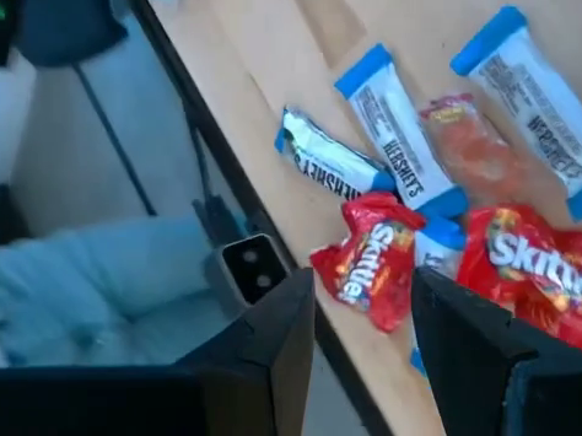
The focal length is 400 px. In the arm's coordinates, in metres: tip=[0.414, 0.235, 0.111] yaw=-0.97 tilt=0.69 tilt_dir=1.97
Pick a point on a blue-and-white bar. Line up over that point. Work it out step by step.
Blue-and-white bar: at (391, 140)
Going straight down, the gripper lands at: (484, 221)
Offset right in the picture ≈ -0.054 m
Offset up in the picture ≈ 0.034 m
Picture right, in the arm's axes = (cos(yaw), sin(yaw)) = (cos(-0.97), sin(-0.97)) = (0.565, -0.825)
Picture up, in the arm's axes = (-sin(yaw), cos(yaw)) = (0.825, 0.565)
Move = offset right * picture right + offset up * picture up = -0.054 * (0.565, -0.825) + 0.034 * (0.825, 0.565) = (-0.002, 0.064) m
Goal = tip + move = (0.414, 0.235) + (-0.002, 0.064) = (0.412, 0.299) m
Length of the move = sqrt((-0.002)^2 + 0.064^2) = 0.064 m
Lined up before moving (within 0.02 m)? 0.064 >= 0.02, so no
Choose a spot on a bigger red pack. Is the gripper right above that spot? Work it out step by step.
Bigger red pack: at (562, 273)
Going straight down, the gripper lands at: (484, 221)
Offset right in the picture ≈ 0.033 m
Offset up in the picture ≈ -0.018 m
Picture right, in the arm's axes = (cos(yaw), sin(yaw)) = (cos(-0.97), sin(-0.97)) = (0.565, -0.825)
Picture up, in the arm's axes = (-sin(yaw), cos(yaw)) = (0.825, 0.565)
Move = offset right * picture right + offset up * picture up = 0.033 * (0.565, -0.825) + (-0.018) * (0.825, 0.565) = (0.004, -0.037) m
Goal = tip + move = (0.414, 0.235) + (0.004, -0.037) = (0.418, 0.198) m
Length of the move = sqrt(0.004^2 + (-0.037)^2) = 0.037 m
Lined up (within 0.02 m)? 0.037 >= 0.02, so no
